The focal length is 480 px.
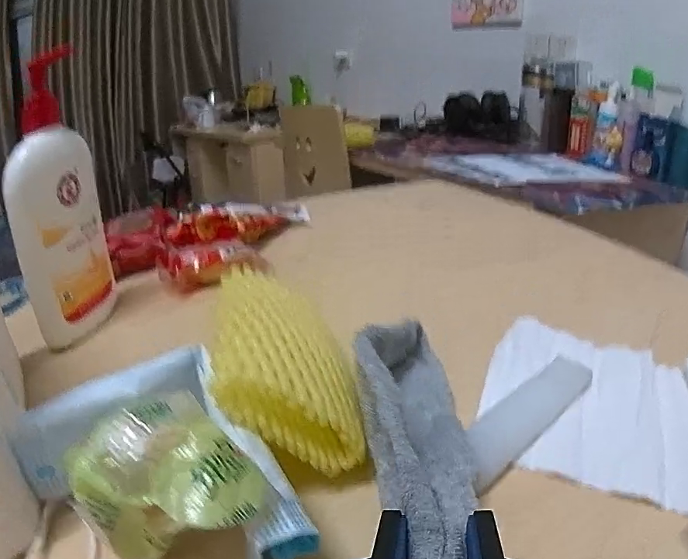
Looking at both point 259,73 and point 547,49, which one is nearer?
point 547,49

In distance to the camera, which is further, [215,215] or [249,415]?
[215,215]

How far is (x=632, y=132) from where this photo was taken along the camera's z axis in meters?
0.886

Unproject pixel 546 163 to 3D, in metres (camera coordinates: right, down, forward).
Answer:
(0.381, -0.247, 0.868)

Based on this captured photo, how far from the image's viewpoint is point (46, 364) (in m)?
0.277

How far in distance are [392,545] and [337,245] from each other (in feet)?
1.132

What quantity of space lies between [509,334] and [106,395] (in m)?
0.213

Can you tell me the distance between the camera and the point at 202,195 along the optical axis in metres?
2.483

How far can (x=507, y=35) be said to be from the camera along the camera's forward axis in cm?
122.6

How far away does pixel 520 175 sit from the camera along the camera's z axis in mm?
720

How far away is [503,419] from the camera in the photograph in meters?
0.189

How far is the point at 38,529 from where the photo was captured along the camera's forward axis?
0.145 meters

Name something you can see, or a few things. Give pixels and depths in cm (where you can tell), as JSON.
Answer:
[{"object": "yellow foam net", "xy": [281, 374]}, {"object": "white foam tube", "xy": [529, 405], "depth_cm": 19.5}]

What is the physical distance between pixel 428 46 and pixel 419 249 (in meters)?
1.406

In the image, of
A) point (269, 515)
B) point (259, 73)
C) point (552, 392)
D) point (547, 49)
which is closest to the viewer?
point (269, 515)

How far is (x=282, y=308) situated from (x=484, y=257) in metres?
0.242

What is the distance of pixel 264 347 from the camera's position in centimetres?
16.5

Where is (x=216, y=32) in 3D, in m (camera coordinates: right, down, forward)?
(-1.022, -1.906, 3.200)
